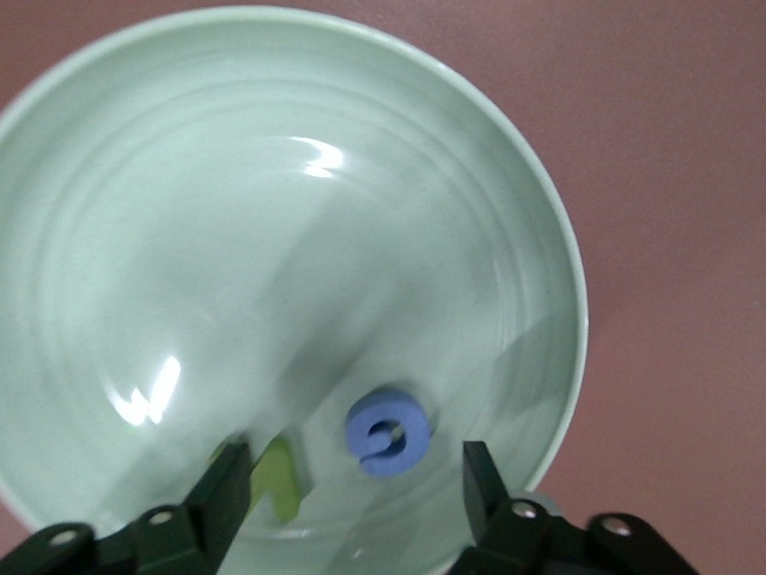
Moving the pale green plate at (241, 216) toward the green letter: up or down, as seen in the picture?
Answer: down
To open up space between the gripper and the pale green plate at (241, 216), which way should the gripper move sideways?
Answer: right
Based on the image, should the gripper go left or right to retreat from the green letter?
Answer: right
